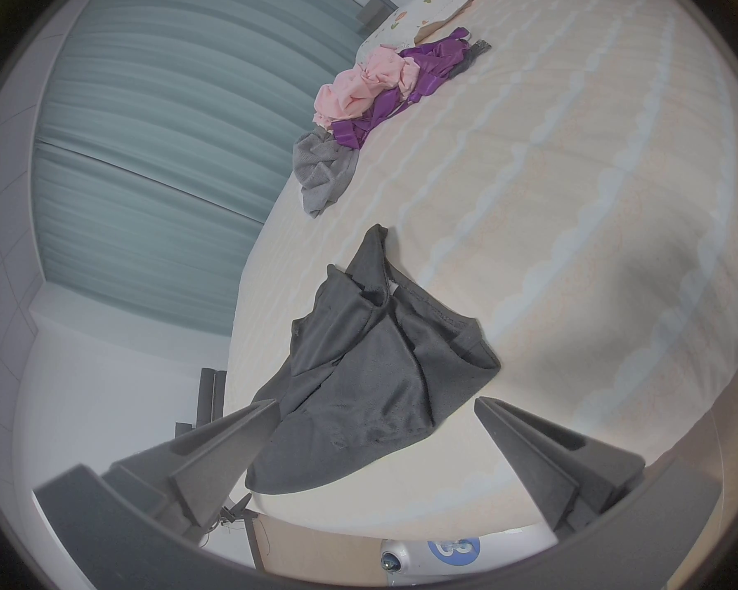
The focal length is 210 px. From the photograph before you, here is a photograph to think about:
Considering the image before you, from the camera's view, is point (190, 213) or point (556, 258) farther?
point (190, 213)

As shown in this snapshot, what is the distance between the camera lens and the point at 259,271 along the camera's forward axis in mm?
839

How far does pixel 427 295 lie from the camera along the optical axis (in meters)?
0.175

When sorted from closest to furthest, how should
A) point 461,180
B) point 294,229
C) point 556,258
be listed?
point 556,258
point 461,180
point 294,229

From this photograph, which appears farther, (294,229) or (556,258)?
(294,229)

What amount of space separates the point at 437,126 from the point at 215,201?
1744mm

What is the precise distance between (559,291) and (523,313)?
2.6 centimetres

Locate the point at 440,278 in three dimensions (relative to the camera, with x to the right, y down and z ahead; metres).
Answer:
(0.059, -0.013, 0.171)

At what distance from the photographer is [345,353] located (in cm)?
22.7

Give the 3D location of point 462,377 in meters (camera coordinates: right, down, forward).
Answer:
(0.061, 0.054, 0.129)

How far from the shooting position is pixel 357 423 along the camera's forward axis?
0.583ft

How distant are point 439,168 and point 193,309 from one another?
2725mm

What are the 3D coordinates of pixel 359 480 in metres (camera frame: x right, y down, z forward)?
(-0.010, 0.183, 0.168)

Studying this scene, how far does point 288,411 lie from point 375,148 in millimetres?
469

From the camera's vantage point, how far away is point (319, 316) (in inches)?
11.61

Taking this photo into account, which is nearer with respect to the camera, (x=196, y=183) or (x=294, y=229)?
(x=294, y=229)

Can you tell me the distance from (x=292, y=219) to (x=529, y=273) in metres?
0.651

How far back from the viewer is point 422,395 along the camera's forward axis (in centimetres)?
14.3

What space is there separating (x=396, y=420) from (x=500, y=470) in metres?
0.083

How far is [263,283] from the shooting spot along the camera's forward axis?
691 mm

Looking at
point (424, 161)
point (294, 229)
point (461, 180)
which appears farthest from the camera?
point (294, 229)

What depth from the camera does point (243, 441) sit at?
61mm

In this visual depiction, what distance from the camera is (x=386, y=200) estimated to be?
0.263m
